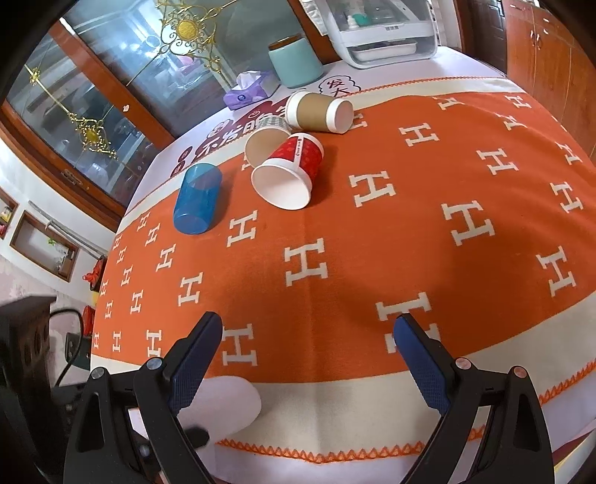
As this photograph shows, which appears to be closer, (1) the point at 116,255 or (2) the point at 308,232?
(2) the point at 308,232

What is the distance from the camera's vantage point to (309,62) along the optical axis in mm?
414

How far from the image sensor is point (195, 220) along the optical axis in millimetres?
306

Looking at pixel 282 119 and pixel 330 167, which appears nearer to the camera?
pixel 330 167

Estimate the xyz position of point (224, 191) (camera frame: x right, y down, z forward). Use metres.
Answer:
(-0.143, -0.111, 0.363)

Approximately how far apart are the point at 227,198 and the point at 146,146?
1844 mm

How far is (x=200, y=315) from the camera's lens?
0.880ft

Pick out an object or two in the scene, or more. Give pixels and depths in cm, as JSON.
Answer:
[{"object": "red paper cup", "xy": [288, 174], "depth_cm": 23.6}, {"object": "brown paper cup", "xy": [320, 111], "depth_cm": 28.1}, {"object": "blue tumbler", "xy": [197, 198], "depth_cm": 30.2}, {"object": "teal jar", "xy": [294, 61], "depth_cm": 40.5}, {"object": "beige paper cup", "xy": [264, 141], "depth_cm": 28.7}]

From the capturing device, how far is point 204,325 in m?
0.098

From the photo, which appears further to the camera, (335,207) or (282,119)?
(282,119)

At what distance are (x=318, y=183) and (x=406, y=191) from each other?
111mm

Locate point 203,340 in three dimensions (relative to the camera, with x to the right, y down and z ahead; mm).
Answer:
(-48, 39, 92)

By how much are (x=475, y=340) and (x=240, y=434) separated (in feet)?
0.813

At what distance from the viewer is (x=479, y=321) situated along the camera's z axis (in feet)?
0.490

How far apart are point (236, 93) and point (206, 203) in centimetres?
42.4

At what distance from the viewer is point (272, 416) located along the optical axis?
0.182 metres

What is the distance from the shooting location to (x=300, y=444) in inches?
6.31

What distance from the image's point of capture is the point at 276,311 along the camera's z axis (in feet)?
0.758
